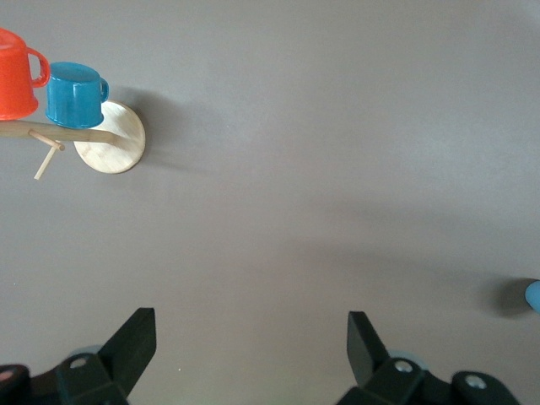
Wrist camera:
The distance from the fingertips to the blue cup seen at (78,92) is 0.431 m.
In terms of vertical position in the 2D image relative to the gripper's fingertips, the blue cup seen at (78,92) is further up.
